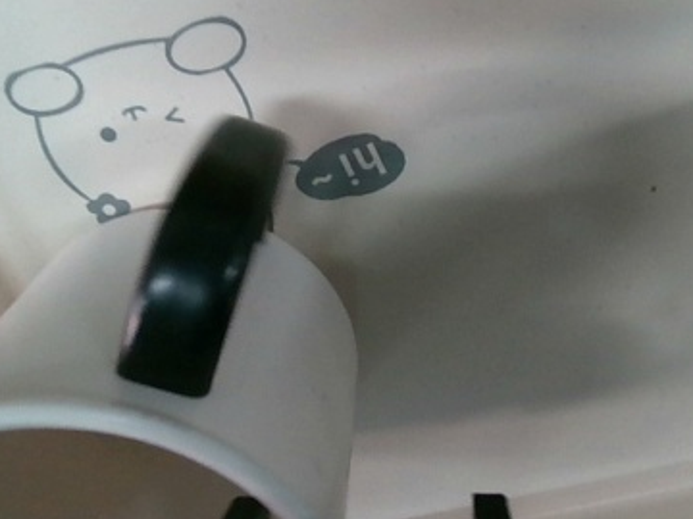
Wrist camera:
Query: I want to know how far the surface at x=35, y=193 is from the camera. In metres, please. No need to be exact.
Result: about 0.20 m
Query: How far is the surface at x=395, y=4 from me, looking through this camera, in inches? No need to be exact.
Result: about 7 in
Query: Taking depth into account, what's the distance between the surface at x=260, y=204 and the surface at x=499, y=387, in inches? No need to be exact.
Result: about 5 in
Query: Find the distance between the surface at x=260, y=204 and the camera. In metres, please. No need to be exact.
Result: about 0.12 m
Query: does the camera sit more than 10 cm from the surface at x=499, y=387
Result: yes
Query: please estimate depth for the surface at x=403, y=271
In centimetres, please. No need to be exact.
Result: about 20 cm
